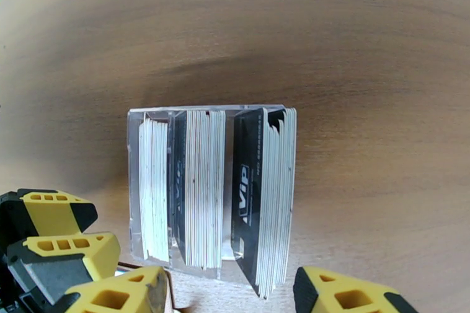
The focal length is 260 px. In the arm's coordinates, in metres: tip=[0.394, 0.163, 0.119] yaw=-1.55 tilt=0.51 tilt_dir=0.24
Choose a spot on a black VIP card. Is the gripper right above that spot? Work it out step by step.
Black VIP card: pixel (181, 119)
Going straight down, the gripper lands at: (252, 244)
Error right in the image ≈ -0.042 m
Error up in the image ≈ 0.063 m
Image right, in the arm's axes = (cos(yaw), sin(yaw)) = (cos(-1.55), sin(-1.55)) = (0.021, -1.000)
Image up, in the arm's axes = (-sin(yaw), cos(yaw)) = (1.000, 0.021)
Move = error right · image right + error up · image up = -0.042 · (0.021, -1.000) + 0.063 · (1.000, 0.021) = (0.062, 0.043) m
Target = tip + move = (0.394, 0.163) + (0.062, 0.043) = (0.456, 0.206) m
Distance to move = √(0.062² + 0.043²) = 0.075 m
Lined up (within 0.02 m)? 0.075 ≥ 0.02, so no
